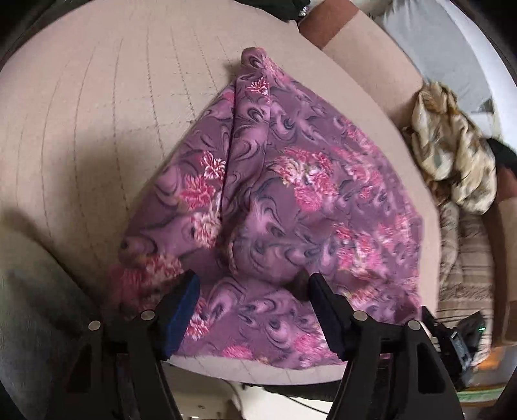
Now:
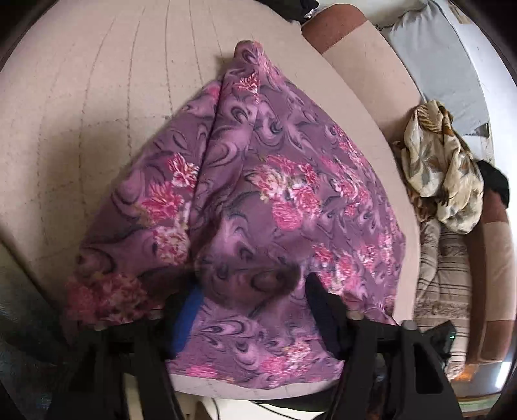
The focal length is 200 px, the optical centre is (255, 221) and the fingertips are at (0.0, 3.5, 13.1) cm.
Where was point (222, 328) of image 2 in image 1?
[256, 306]
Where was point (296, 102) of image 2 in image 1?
[303, 99]
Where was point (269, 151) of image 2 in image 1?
[286, 144]
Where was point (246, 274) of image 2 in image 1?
[280, 249]
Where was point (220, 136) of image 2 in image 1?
[241, 134]
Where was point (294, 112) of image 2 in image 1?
[303, 108]
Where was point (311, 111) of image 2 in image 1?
[318, 105]
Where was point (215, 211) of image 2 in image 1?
[244, 196]
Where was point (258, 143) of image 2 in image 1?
[274, 138]
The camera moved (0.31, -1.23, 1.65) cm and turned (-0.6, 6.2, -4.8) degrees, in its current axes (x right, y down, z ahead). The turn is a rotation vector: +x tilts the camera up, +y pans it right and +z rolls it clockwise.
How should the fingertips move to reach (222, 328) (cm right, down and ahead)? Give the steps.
In image 1: (256, 306)
Lens distortion: too large to triangulate
Estimated depth ~ 11.4 cm
Right of the camera ~ -2.1 cm
Down from the camera ~ 6.9 cm
Offset = (right, down, depth) - fingertips = (-2.1, 6.9, 11.4) - (0.0, 3.5, 13.1) = (-2.1, 3.4, -1.7) cm
Between the fingers? no
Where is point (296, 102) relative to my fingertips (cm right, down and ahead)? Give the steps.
In image 1: (303, 99)
Lens distortion: too large to triangulate
Estimated depth ~ 17.7 cm
Right of the camera ~ 4.2 cm
Down from the camera ~ -12.3 cm
Offset = (right, down, depth) - fingertips = (4.2, -12.3, 17.7) - (0.0, 3.5, 13.1) = (4.2, -15.8, 4.6) cm
Between the fingers? no
